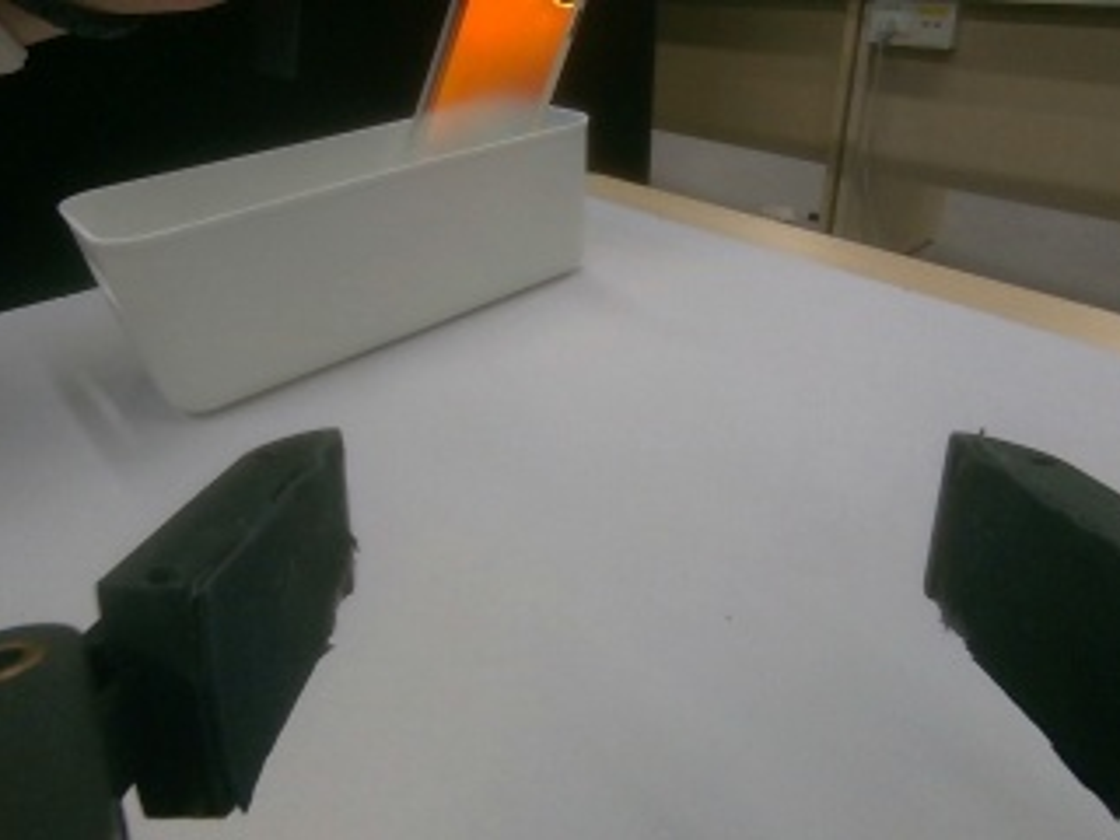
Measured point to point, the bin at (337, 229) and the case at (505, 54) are 6.4 inches apart.
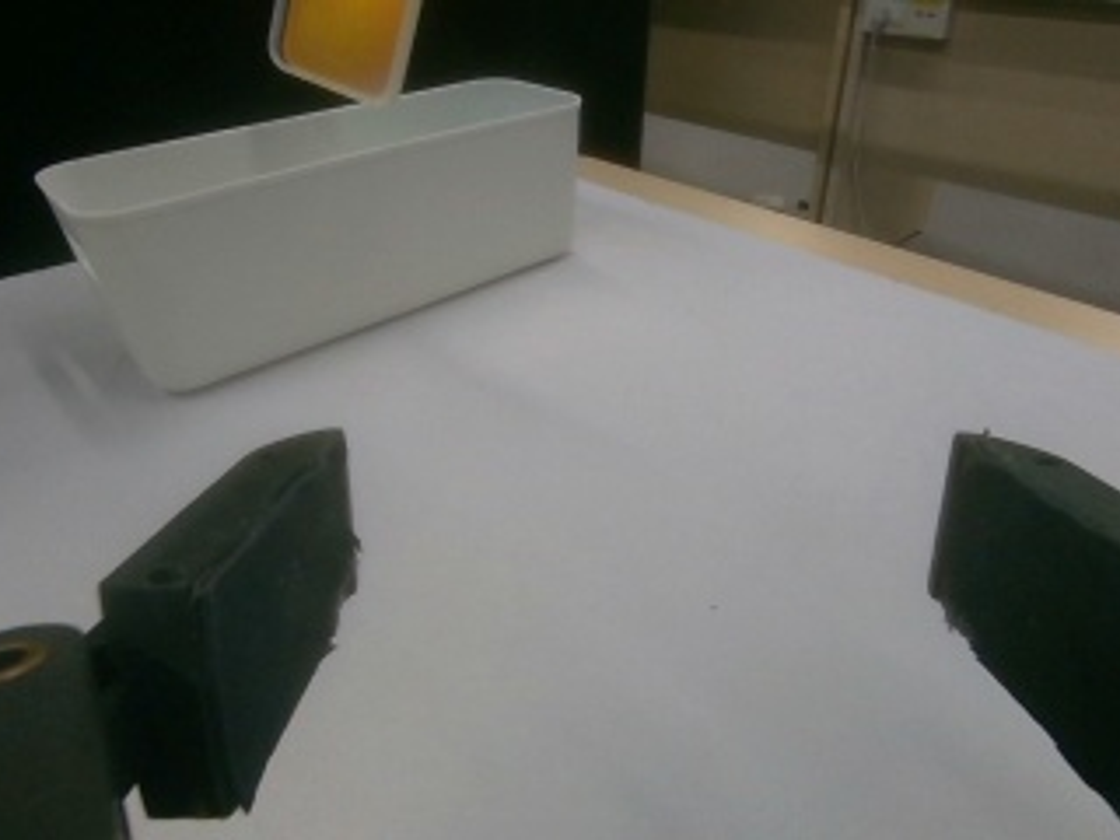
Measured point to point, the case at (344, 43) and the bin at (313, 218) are 3.5 inches apart.
